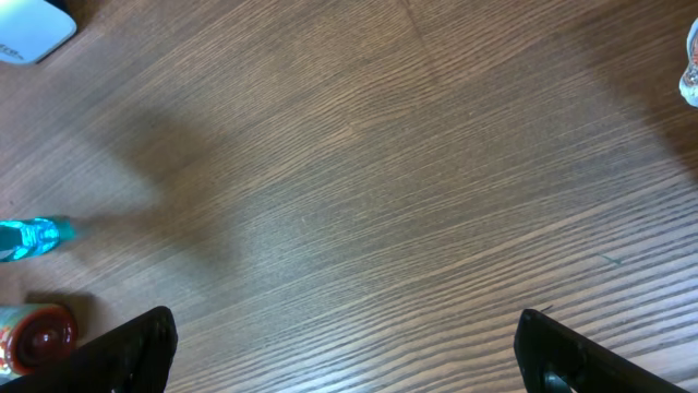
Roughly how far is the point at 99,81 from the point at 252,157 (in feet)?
0.601

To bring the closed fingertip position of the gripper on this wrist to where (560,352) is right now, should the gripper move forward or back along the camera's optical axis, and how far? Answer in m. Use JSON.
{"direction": "back", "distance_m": 0.019}

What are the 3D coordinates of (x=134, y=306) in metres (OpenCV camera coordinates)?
(-0.210, 0.110, 0.349)

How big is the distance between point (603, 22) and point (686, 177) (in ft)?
0.381

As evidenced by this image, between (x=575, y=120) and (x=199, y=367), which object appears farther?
(x=199, y=367)

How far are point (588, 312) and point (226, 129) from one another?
1.044ft

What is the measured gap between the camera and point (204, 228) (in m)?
0.324

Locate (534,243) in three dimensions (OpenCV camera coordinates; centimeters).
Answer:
(13.8, 3.5, 25.5)

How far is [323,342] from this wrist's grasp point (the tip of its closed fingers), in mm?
226

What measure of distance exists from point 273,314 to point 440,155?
196 mm

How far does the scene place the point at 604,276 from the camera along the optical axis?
0.803ft

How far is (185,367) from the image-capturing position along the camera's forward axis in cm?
33.8

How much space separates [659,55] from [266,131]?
28.5cm

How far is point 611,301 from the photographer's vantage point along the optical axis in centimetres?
24.5

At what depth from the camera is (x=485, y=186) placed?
26.1 cm

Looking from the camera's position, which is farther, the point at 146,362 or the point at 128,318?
the point at 128,318

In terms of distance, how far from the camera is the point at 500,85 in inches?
10.01

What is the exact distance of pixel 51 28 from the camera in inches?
13.03

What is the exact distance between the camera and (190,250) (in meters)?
0.329

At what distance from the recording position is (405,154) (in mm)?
274

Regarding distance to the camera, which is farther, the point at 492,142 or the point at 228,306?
the point at 228,306

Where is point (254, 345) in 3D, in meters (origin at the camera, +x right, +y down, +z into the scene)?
(-0.082, 0.135, 0.318)

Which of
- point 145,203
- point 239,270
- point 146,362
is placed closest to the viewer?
point 146,362

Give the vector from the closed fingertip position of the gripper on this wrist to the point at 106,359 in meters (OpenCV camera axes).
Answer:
(-0.047, -0.003, -0.026)

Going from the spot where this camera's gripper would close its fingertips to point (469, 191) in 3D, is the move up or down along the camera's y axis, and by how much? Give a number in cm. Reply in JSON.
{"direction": "up", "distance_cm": 3.8}

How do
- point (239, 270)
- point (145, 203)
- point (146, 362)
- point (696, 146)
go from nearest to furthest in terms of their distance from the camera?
point (146, 362), point (696, 146), point (239, 270), point (145, 203)

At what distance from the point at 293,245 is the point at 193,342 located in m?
0.144
